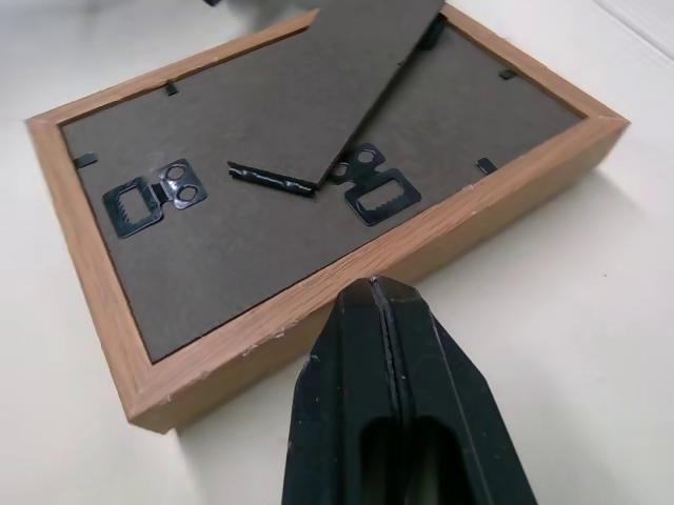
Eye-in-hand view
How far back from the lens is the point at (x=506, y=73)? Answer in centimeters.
about 16.8 centimeters
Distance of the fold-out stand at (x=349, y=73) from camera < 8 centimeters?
no
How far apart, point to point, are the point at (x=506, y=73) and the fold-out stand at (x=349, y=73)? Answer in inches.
about 2.5 inches
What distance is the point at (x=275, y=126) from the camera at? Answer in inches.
about 6.1 inches
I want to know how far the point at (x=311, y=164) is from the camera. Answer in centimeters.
about 14.1 centimeters
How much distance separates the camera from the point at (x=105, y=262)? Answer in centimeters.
about 12.3 centimeters
